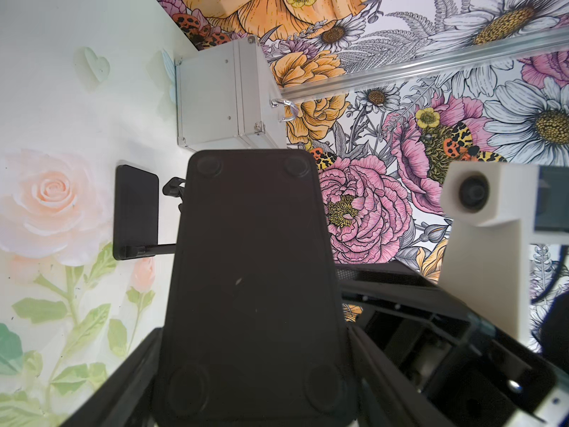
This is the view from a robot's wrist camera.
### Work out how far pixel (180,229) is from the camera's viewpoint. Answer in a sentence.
The depth is 10.6 cm.

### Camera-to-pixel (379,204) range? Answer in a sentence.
The camera is 77.6 cm from pixel (379,204).

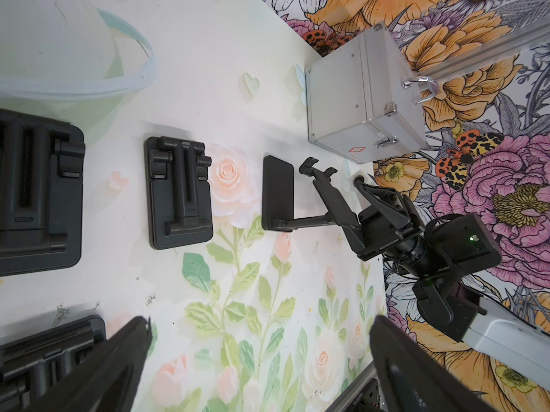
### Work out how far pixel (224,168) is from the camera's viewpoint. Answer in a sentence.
The depth is 32.1 cm.

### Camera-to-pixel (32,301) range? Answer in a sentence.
The camera is 17.3 cm from pixel (32,301).

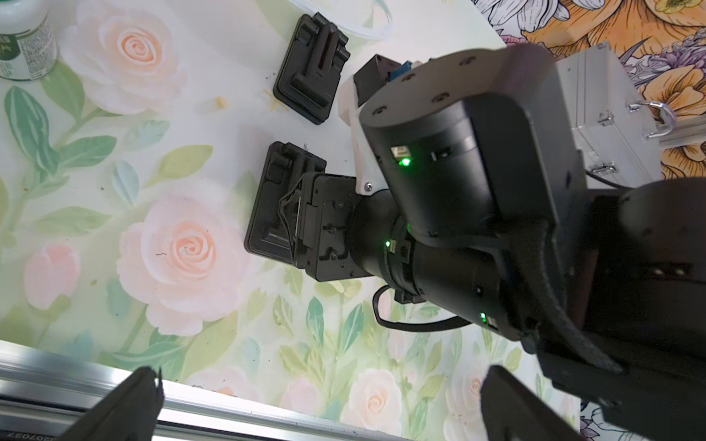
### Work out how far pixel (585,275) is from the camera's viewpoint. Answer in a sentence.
The depth is 14.7 cm.

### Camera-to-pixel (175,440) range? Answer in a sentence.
The camera is 27.8 cm from pixel (175,440).

